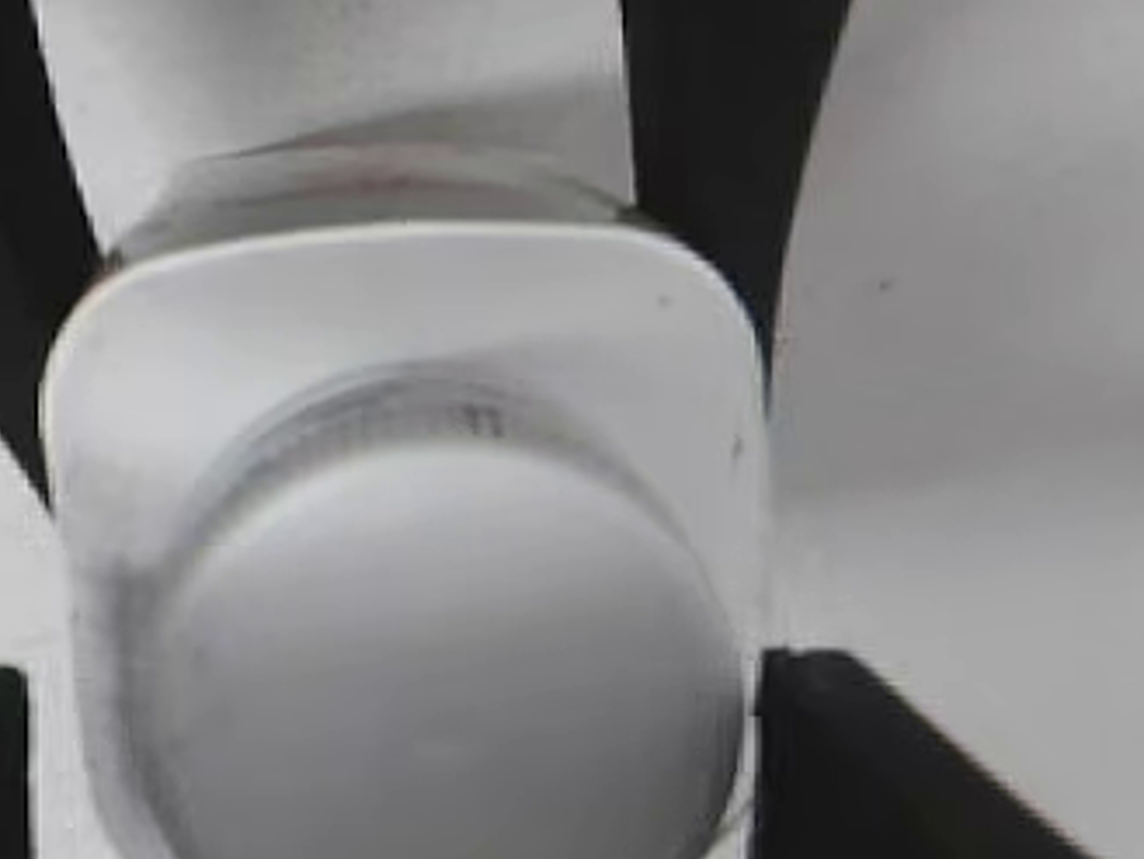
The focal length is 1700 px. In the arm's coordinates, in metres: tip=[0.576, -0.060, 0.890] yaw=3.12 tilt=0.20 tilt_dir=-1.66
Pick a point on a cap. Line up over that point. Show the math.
Cap: at (443, 739)
Going straight down, the gripper lands at: (398, 789)
Offset right in the image ≈ 0.002 m
Offset up in the image ≈ 0.012 m
Image right, in the arm's axes = (cos(yaw), sin(yaw)) = (cos(3.12), sin(3.12)) = (-1.000, 0.022)
Image up, in the arm's axes = (-sin(yaw), cos(yaw)) = (-0.022, -1.000)
Move = offset right × image right + offset up × image up = 0.002 × (-1.000, 0.022) + 0.012 × (-0.022, -1.000) = (-0.002, -0.012) m
New position = tip + move = (0.576, -0.060) + (-0.002, -0.012) = (0.574, -0.072) m
Distance to move = √((-0.002)² + (-0.012)²) = 0.012 m
Lined up before moving (within 0.02 m)? 0.012 < 0.02, so yes
